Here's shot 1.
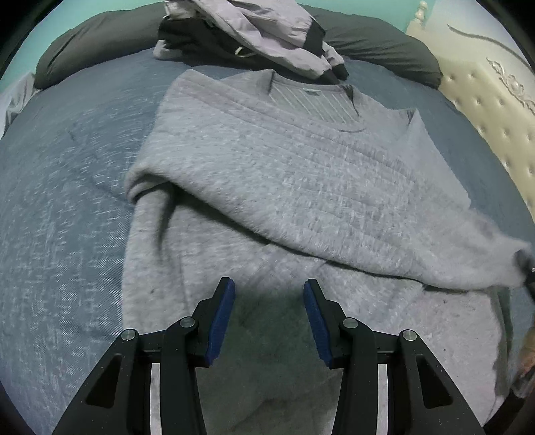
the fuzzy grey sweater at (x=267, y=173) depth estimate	5.9 inches
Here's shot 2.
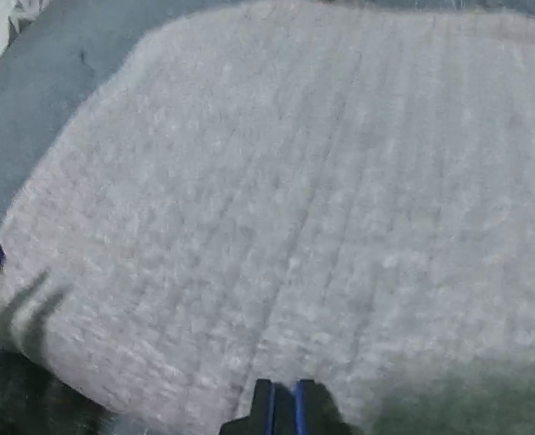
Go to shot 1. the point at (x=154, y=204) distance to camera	4.9 inches
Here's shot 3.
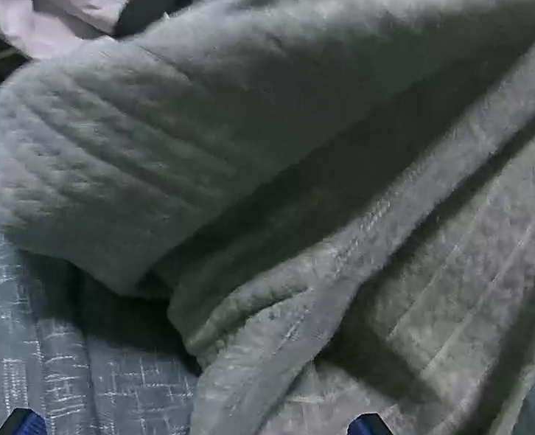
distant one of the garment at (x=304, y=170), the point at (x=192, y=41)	the garment at (x=304, y=170)
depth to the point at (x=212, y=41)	4.8 inches
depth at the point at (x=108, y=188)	5.8 inches
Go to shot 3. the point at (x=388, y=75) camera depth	4.8 inches
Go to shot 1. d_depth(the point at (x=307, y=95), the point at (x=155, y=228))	6.1 inches
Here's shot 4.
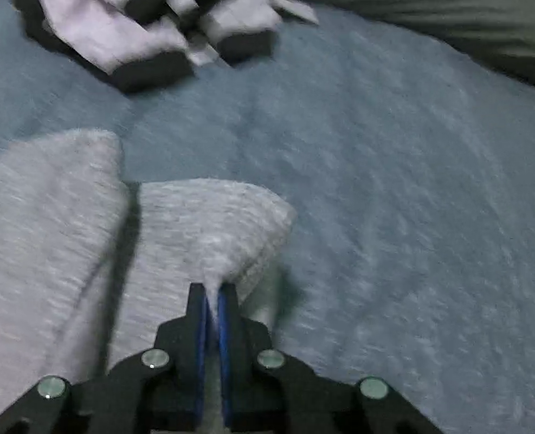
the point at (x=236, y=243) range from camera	5.9 inches
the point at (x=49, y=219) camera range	6.8 inches
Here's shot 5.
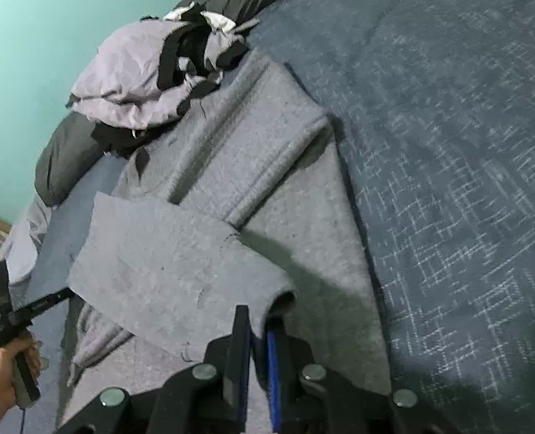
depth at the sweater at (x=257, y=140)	11.2 inches
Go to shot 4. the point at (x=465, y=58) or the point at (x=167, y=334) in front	the point at (x=167, y=334)
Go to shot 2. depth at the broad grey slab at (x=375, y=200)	5.9 inches
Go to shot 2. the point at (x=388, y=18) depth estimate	9.7 inches
